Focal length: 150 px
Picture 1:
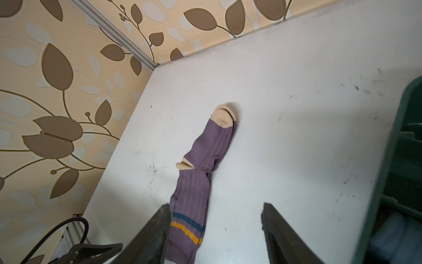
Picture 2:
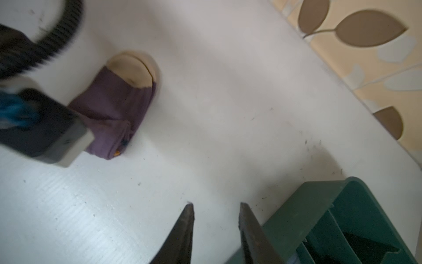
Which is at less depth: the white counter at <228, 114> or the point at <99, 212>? Going with the point at <99, 212>.
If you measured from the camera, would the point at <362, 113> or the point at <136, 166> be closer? The point at <136, 166>, it seems.
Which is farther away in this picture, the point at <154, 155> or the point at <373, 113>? The point at <373, 113> is the more distant one.
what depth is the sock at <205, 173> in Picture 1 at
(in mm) Depth: 324 millimetres.
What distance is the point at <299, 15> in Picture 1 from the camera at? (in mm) Approximately 385 millimetres.
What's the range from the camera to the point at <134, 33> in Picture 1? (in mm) Approximately 656 millimetres.
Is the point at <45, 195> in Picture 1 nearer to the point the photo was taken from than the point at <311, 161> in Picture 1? No
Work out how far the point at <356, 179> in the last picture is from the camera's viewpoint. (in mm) 209 millimetres.
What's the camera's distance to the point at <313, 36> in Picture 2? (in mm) The point at <313, 36> in Picture 2 sits about 396 millimetres away.
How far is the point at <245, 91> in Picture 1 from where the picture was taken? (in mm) 371 millimetres or so.
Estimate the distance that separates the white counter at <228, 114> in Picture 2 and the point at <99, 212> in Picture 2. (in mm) Around 231 millimetres.
